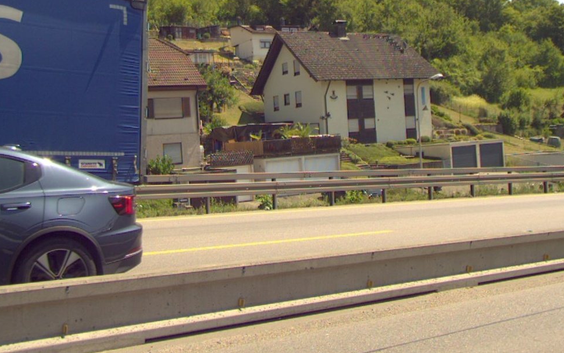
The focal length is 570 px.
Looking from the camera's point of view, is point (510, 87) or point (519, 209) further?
point (510, 87)

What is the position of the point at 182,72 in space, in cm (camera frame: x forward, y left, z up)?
(901, 159, 160)

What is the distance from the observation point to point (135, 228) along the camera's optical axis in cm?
517

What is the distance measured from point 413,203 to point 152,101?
8676mm

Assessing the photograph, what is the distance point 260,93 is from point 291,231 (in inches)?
1925

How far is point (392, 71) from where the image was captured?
5217 centimetres

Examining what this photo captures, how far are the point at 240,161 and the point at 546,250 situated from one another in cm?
2967

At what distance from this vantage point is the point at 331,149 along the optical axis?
133 ft

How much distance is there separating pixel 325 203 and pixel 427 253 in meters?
8.63

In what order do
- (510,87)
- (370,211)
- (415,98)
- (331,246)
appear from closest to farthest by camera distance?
(331,246) → (370,211) → (415,98) → (510,87)

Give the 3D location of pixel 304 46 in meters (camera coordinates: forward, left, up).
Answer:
(50.80, -2.00, 11.09)

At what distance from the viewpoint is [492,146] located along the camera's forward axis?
47.6m

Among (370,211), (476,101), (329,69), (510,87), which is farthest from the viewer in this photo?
(510,87)

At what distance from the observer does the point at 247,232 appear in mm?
9823

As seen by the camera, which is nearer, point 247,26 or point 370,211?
point 370,211

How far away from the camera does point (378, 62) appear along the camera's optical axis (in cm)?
5283

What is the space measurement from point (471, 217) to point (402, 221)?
1677mm

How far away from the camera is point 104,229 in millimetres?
5085

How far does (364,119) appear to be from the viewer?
169ft

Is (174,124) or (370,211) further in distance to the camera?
(370,211)

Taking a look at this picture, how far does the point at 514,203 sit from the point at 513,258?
913 centimetres

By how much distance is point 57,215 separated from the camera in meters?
4.78

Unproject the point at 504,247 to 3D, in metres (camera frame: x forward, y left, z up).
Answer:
(7.20, -2.63, -0.80)
